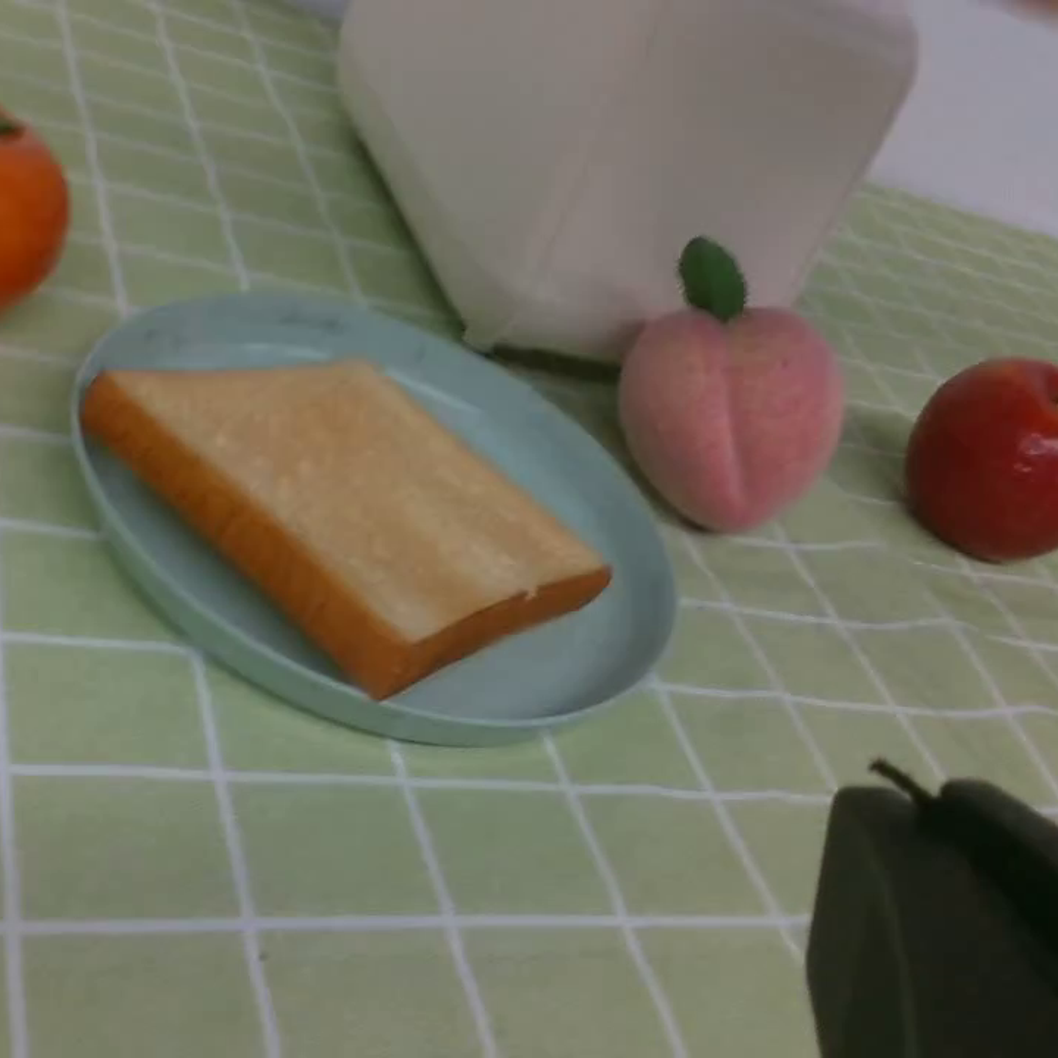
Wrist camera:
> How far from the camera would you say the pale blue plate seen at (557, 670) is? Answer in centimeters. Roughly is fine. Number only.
38
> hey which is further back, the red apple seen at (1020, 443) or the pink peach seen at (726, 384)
red apple
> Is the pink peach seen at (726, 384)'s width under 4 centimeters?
no
